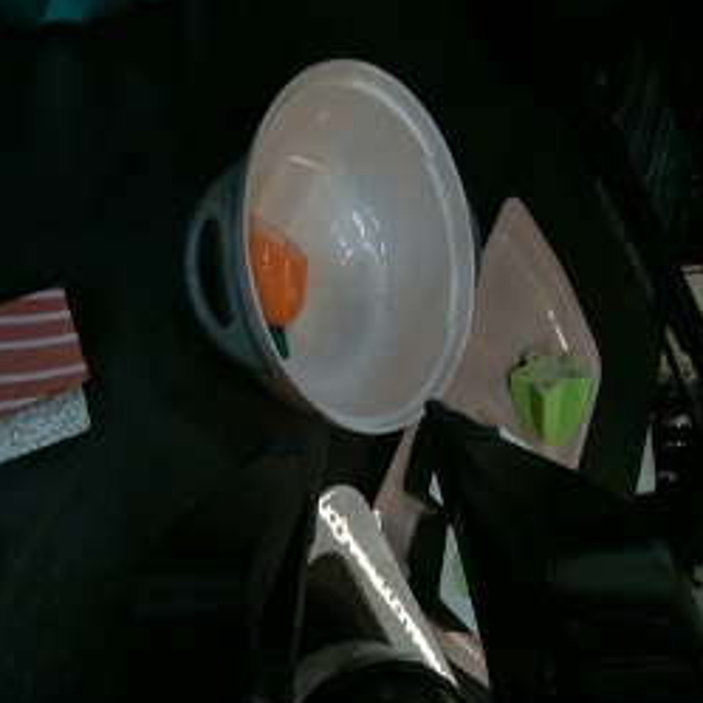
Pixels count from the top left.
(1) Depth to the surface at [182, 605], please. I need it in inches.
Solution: About 2.7 in.
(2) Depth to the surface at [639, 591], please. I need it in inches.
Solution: About 2.7 in.
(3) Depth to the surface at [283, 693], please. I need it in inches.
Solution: About 3.8 in.
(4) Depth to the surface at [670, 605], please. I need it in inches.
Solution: About 2.7 in.
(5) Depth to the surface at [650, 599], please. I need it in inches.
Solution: About 2.7 in.
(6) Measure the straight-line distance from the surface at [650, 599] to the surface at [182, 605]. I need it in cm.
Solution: About 7.4 cm.
